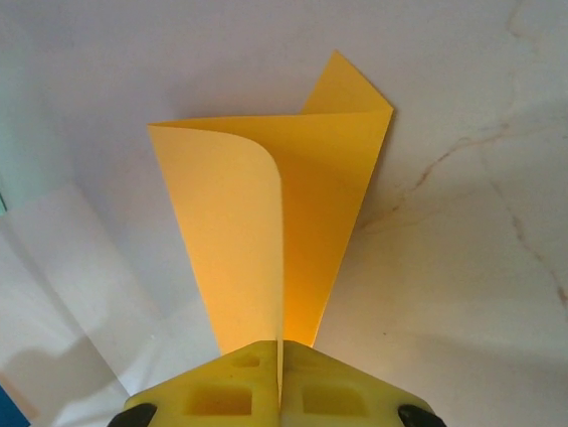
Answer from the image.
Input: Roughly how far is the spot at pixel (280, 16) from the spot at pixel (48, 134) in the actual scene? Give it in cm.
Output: I get 20.5 cm.
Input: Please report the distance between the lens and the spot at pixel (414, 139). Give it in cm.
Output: The spot at pixel (414, 139) sits about 8.1 cm away.
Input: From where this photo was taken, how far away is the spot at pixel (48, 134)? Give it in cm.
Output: I'd estimate 23.5 cm.
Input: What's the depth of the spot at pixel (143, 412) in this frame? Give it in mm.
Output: About 60 mm.
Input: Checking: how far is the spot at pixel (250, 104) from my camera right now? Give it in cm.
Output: I'd estimate 10.7 cm.
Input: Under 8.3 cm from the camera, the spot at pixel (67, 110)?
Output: No
